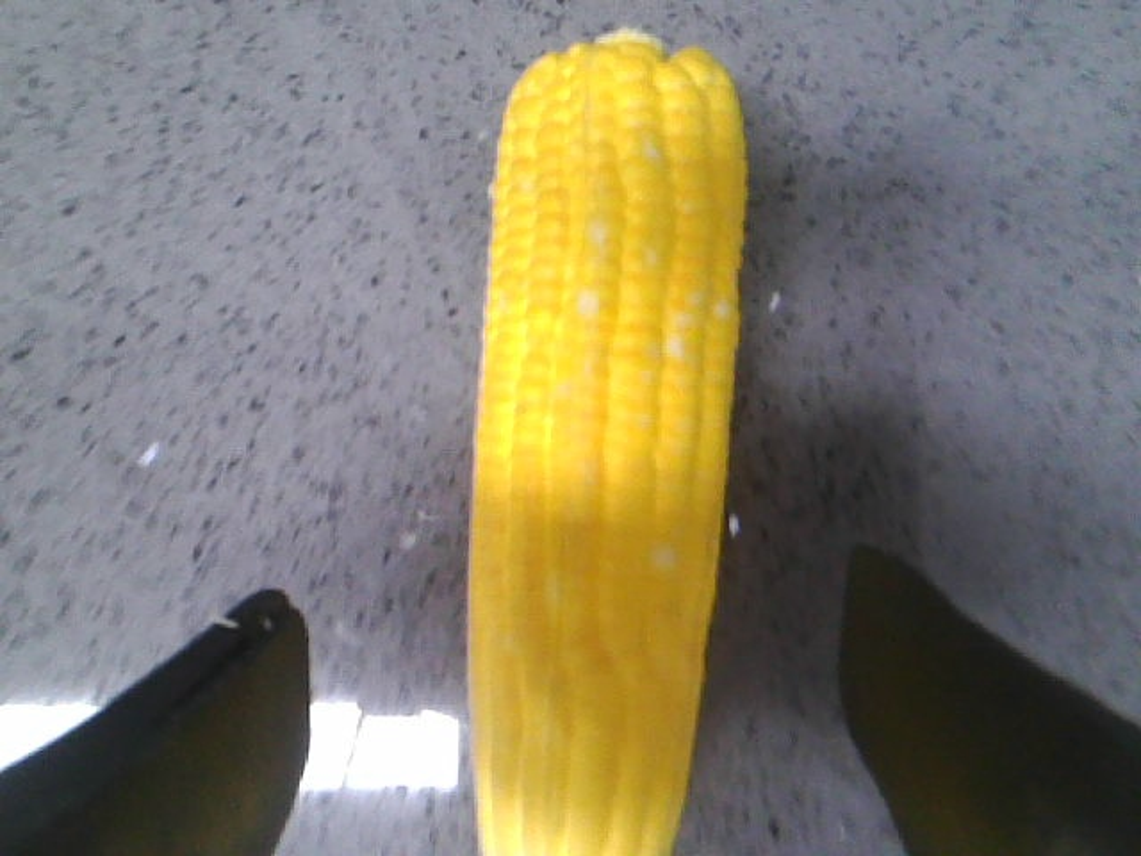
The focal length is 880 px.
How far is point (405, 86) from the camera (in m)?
0.205
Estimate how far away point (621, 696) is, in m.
0.152
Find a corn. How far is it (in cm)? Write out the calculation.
Location: (619, 177)
Edges: (476, 437), (726, 454)
Size in pixels = √((726 − 476)² + (454 − 437)²) = 251 px
Actual size ≈ 4.7 cm
Distance = focal length × actual size ÷ size in pixels = 880 × 4.7 ÷ 251 = 16.5 cm
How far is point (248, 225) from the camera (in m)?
0.198
